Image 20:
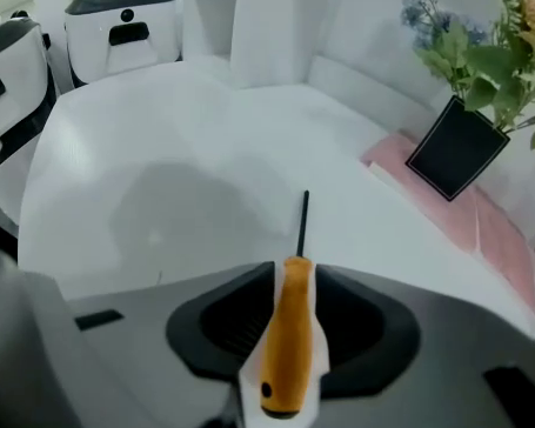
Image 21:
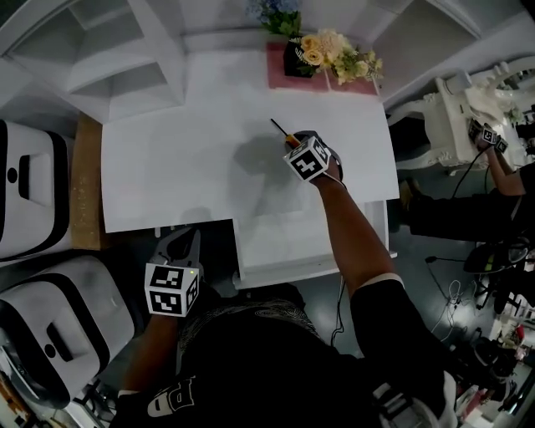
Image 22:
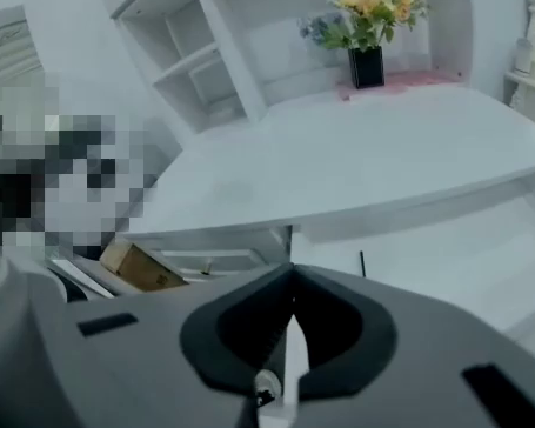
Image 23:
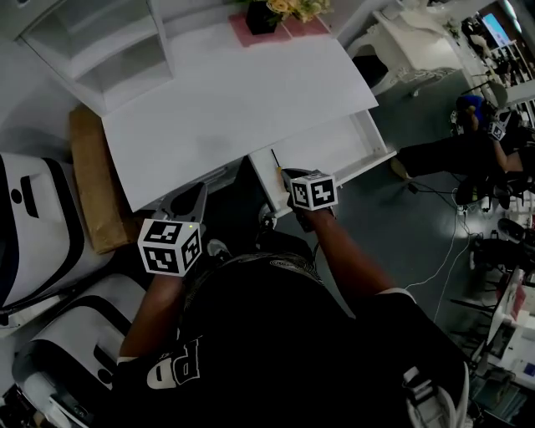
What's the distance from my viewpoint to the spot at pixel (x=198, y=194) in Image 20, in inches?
about 6.6 in
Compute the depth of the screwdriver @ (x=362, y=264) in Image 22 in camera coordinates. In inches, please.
about 10.7 in
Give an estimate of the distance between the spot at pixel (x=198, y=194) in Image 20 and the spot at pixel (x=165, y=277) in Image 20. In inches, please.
about 3.0 in
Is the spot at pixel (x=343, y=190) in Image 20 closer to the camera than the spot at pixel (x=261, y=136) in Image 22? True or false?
true
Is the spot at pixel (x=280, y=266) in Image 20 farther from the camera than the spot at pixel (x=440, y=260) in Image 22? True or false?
false
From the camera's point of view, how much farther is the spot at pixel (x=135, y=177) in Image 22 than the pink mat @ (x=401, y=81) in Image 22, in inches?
about 16.2 in
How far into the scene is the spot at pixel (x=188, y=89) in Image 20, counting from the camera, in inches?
about 11.4 in
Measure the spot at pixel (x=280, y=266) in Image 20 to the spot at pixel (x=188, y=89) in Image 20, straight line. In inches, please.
about 14.1 in
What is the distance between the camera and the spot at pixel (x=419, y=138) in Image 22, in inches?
about 8.6 in
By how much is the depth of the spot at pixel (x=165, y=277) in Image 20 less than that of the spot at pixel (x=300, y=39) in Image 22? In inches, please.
12.3 in
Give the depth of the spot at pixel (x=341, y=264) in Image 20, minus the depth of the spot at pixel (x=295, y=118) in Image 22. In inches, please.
-11.9 in
